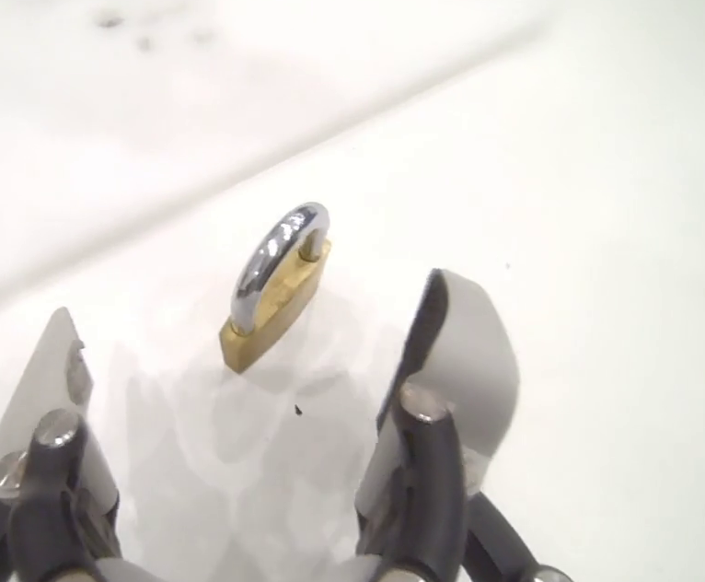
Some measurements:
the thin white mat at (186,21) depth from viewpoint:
20.7 centimeters
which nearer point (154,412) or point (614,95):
point (154,412)
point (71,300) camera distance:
14.5 centimeters
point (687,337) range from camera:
19.3 centimeters
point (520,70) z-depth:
23.4 centimeters
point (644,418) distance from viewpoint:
17.6 centimeters
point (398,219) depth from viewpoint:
18.6 centimeters
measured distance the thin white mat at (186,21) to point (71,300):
15.1 centimeters
